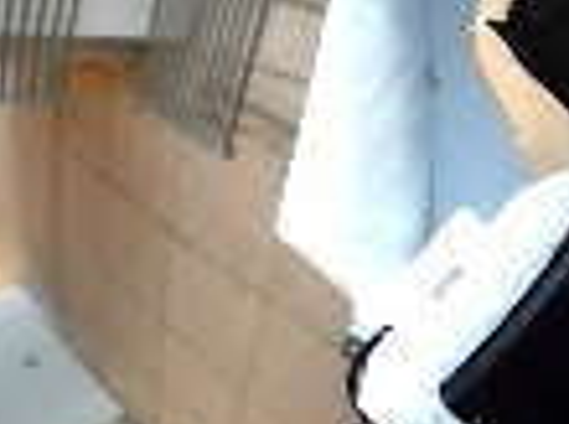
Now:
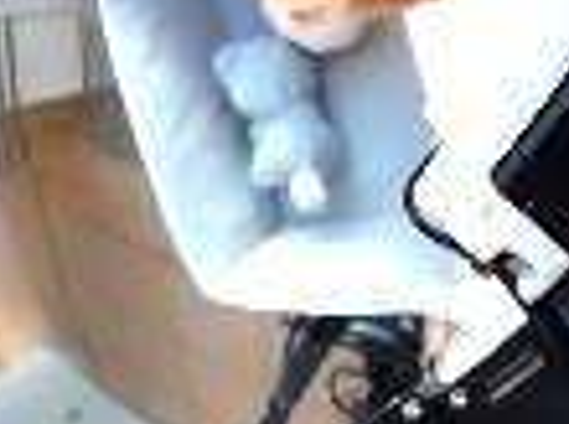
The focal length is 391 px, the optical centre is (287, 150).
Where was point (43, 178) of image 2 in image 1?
[67, 117]
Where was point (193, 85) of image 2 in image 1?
[397, 51]
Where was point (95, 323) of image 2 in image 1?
[79, 276]
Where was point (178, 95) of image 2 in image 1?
[383, 57]
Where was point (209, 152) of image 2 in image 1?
[395, 142]
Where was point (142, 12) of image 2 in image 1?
out of view
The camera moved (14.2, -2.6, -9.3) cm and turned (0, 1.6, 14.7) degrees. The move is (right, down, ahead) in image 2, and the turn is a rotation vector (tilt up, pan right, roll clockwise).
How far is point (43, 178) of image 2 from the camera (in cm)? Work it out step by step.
Match in image 1: (67, 117)
Lens distortion: too large to triangulate
Estimated depth ≈ 235.6 cm
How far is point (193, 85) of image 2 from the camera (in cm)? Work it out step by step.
Match in image 1: (397, 51)
Lens distortion: small
Without the rotation = (397, 51) rotated by (0, -1.6, -14.7) degrees = (357, 29)
Disparity in x = 357 - 193 = 164 px
Pixels from centre = 357 - 287 = 70 px
Depth = (focal length × move right - pixels from centre × move ahead) / disparity = (391 × 14.2 - 70 × (-9.3)) / 164 = (5552.2 - (-651)) / 164 = 6203.2 / 164 = 37.8 cm
